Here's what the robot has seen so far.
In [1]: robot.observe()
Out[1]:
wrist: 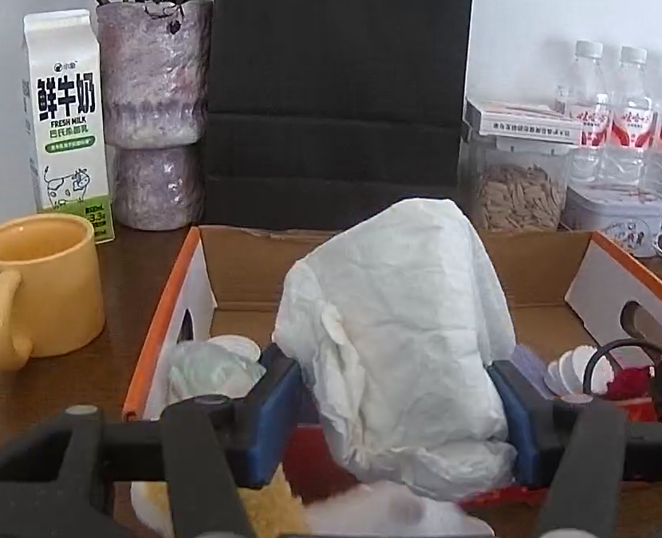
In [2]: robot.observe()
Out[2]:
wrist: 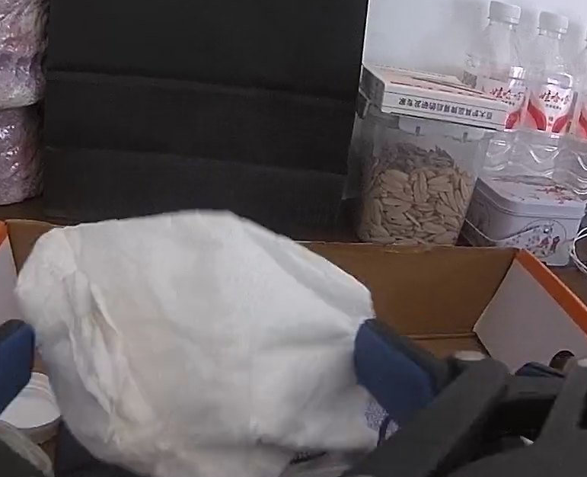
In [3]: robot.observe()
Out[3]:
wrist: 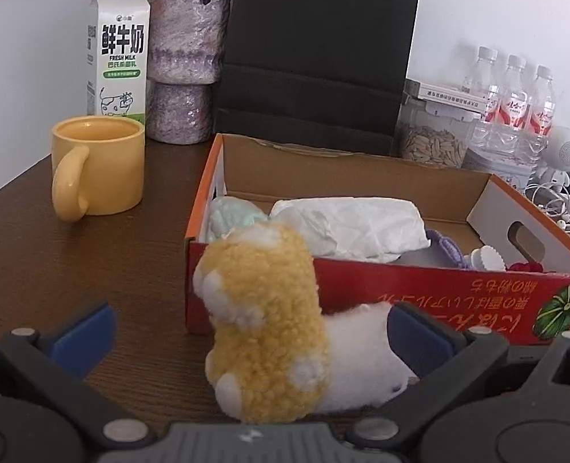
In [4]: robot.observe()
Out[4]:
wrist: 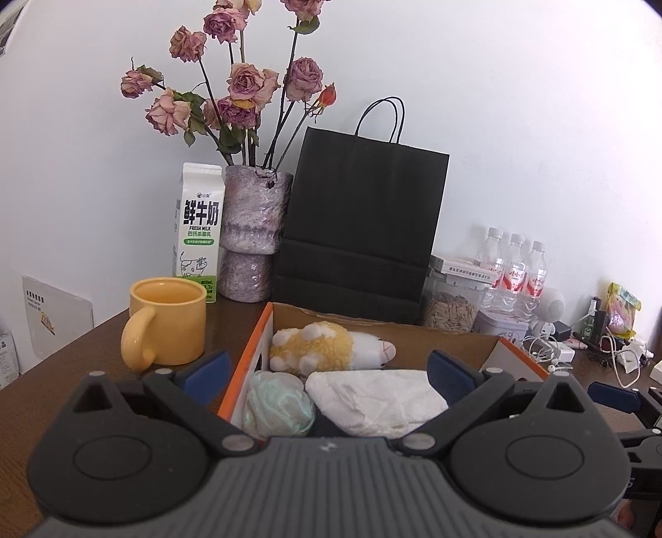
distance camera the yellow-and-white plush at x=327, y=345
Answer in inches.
11.4
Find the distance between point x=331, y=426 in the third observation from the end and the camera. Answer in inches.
5.5
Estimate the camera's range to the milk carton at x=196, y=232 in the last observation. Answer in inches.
18.3
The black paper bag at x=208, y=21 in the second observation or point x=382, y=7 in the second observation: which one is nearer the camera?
black paper bag at x=208, y=21 in the second observation
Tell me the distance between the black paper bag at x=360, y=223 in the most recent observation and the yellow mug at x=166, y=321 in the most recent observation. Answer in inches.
13.5
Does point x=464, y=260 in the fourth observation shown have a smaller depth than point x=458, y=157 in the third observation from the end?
Nope.
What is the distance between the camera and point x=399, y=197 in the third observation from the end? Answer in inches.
18.9
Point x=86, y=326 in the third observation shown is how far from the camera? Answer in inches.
4.3
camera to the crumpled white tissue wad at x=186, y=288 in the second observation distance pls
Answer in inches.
5.2
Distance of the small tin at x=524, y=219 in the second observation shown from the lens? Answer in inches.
19.2
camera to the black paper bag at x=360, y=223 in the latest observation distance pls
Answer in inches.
20.1
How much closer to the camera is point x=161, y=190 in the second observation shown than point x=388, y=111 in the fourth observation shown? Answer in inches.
3.6
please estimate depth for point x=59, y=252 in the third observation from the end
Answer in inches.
5.5
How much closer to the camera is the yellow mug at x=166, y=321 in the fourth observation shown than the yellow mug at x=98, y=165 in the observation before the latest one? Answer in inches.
2.7
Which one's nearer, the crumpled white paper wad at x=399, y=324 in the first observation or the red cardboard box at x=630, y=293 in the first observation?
crumpled white paper wad
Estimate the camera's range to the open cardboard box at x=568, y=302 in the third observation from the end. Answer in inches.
12.0
